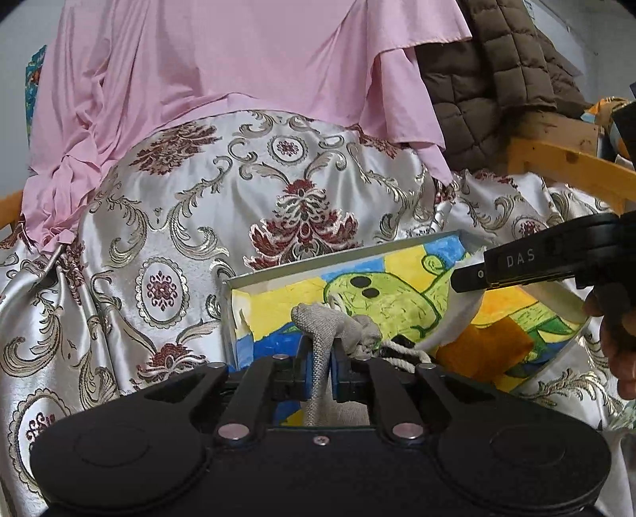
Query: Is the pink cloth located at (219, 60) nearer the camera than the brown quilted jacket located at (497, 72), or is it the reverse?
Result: the brown quilted jacket
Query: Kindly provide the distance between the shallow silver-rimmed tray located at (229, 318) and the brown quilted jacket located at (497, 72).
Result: 700 millimeters
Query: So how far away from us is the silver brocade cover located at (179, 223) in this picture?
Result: 337 millimeters
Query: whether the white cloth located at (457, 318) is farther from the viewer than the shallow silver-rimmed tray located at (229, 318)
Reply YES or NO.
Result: NO
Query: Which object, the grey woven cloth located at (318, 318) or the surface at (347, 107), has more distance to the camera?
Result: the surface at (347, 107)
